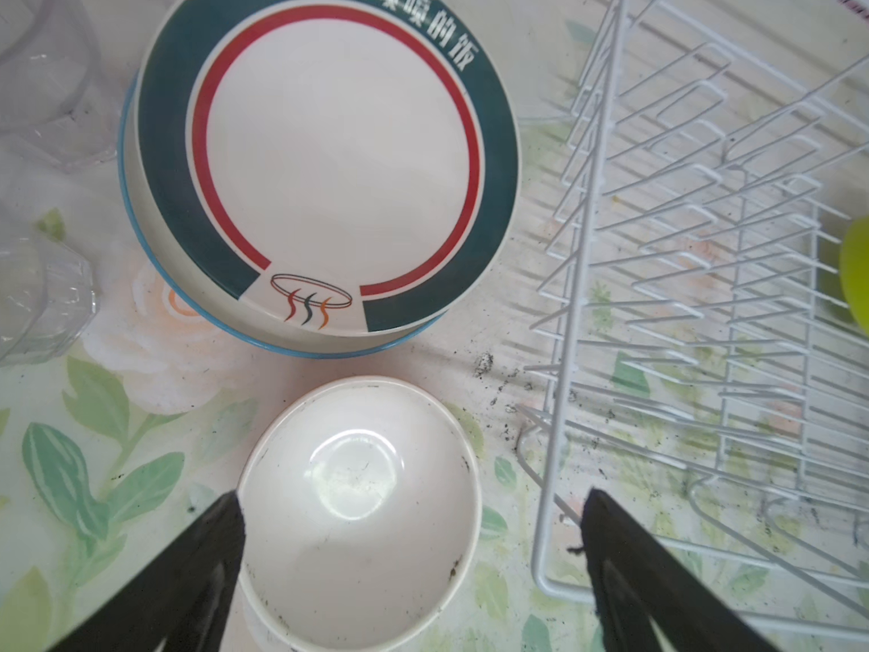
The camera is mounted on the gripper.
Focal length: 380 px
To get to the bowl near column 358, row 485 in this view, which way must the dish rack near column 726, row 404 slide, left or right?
Left
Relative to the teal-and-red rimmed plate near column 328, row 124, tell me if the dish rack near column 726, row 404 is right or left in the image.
Right
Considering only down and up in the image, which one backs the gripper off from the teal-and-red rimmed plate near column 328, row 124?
Down
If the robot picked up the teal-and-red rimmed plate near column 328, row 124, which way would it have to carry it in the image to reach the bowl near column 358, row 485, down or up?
Down
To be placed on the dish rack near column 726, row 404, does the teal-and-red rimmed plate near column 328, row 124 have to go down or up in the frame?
Down
